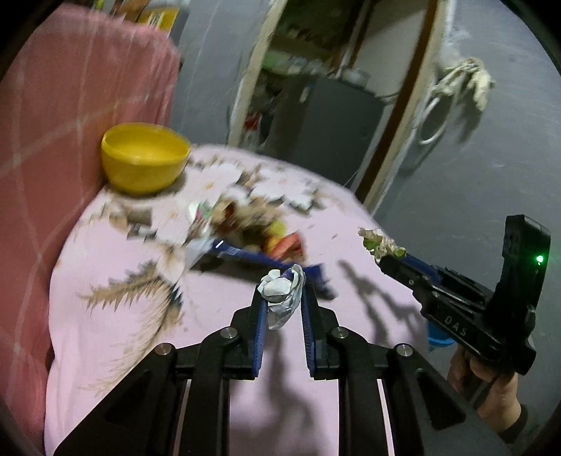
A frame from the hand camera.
**Question:** need distance the spot at (233,204) to the spot at (262,297)
(Unit: cm) Round it. Number only.
**Answer:** 10

**Question:** Distance of the spot at (422,254) from the lens (cm)? Round it. Number only.
**Answer:** 81

**Question:** Of the two, the spot at (361,123) and the spot at (262,297), which one is farther back?
**Answer:** spot at (361,123)

**Question:** What is the true 3D distance from the spot at (394,80) to the spot at (398,162) (cm)? Round it. Number only.
**Answer:** 65

